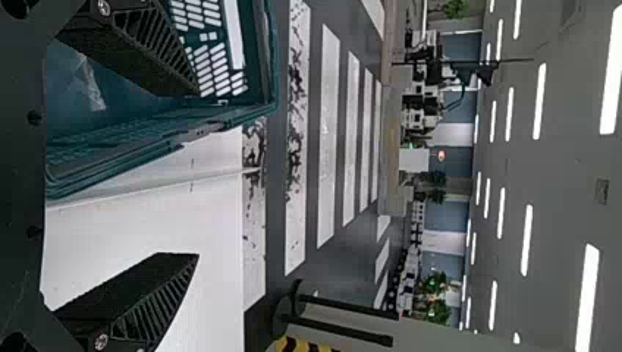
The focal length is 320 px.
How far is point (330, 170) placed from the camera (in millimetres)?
3545

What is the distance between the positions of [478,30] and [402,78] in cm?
902.5

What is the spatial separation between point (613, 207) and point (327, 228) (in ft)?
9.01

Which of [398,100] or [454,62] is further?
[398,100]

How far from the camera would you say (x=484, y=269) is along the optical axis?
916.0 centimetres

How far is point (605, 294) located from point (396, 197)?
153.52 inches

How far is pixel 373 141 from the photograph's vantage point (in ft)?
18.66

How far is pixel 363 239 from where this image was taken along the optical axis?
17.740 ft

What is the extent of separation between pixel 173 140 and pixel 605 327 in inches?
166.68

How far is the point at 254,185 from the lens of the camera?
2.09m

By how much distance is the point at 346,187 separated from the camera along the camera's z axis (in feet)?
13.77

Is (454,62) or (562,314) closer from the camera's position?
(562,314)

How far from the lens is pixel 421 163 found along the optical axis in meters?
8.64

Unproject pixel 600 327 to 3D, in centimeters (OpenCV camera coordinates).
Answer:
(279.8, 148.5, 305.8)

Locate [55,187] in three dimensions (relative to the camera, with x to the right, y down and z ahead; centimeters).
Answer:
(-14.3, 0.7, 17.6)

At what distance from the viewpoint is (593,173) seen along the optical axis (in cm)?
339.9

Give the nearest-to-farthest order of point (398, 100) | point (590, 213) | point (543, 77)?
1. point (590, 213)
2. point (543, 77)
3. point (398, 100)

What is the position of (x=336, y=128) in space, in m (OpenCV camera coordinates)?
(0.291, -0.528, 3.640)

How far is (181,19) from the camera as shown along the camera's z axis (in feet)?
1.37

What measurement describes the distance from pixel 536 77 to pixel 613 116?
3065mm

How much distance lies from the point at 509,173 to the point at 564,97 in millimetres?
3141

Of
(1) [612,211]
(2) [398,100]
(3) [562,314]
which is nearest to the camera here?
(1) [612,211]

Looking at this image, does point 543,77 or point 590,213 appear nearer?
point 590,213
